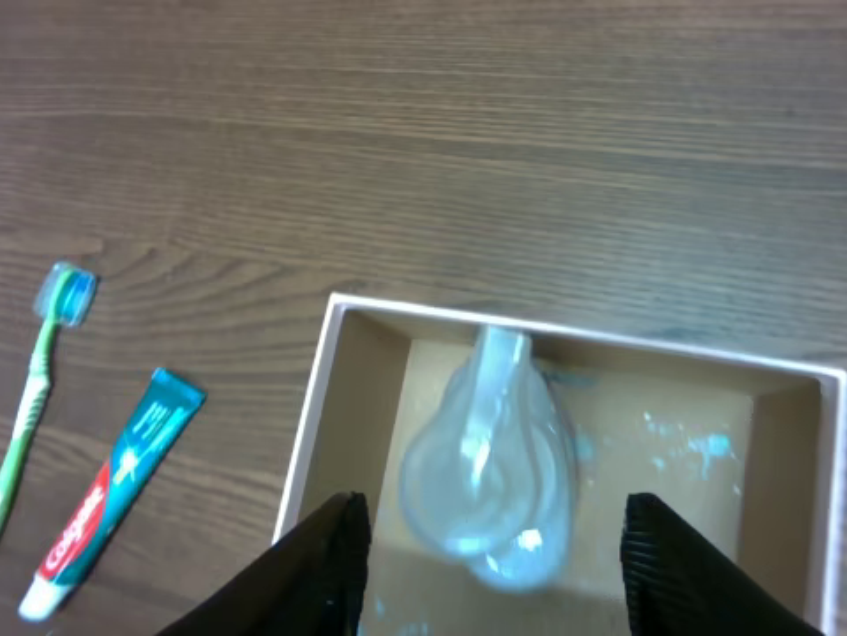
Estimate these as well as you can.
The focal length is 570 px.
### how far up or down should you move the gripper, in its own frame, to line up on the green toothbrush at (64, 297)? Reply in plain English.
It's 6.5 cm down.

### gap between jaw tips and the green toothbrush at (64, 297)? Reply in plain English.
roughly 37.1 cm

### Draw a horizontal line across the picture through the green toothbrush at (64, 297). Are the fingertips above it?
No.

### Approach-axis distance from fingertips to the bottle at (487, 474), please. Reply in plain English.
Looks like 3.6 cm.

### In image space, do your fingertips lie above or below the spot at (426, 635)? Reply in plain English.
The fingertips appear above the spot at (426, 635) in the picture.

